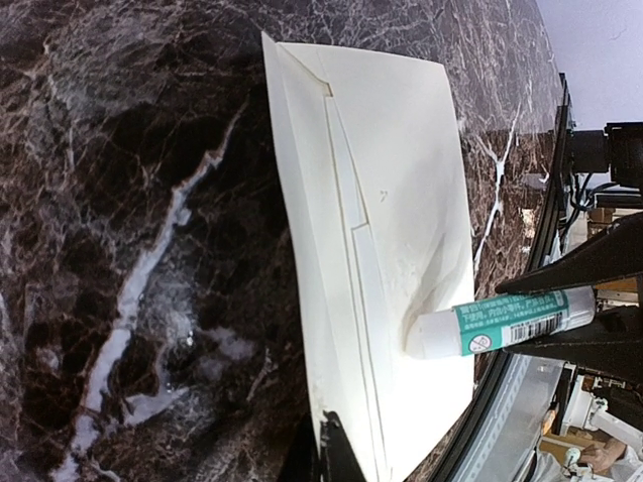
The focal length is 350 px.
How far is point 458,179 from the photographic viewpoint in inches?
6.86

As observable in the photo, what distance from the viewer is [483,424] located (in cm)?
25.0

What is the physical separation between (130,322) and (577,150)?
0.527 metres

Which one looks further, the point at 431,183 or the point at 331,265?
the point at 431,183

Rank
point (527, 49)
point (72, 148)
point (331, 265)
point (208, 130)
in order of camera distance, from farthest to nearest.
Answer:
1. point (527, 49)
2. point (331, 265)
3. point (208, 130)
4. point (72, 148)

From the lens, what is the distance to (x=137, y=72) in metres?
0.070

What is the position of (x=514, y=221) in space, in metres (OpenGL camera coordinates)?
(0.153, 0.016, -0.246)

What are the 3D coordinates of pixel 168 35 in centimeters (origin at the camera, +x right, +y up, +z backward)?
(-4.0, 5.4, -7.3)

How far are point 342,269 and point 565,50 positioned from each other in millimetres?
660

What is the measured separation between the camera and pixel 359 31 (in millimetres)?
120

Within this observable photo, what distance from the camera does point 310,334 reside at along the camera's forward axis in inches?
4.40

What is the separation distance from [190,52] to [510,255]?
0.832 feet

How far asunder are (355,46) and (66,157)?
106mm

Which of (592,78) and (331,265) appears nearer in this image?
(331,265)

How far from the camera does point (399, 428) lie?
154mm

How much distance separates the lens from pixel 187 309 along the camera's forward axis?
0.275 feet

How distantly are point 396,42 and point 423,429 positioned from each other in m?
0.201

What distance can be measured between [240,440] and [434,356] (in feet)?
0.286

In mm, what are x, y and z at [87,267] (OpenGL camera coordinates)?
(-53, -6, -66)

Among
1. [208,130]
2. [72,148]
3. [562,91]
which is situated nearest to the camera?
[72,148]

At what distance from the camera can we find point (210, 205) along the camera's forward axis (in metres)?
0.086

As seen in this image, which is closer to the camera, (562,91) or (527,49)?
(527,49)

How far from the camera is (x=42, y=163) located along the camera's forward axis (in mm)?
57
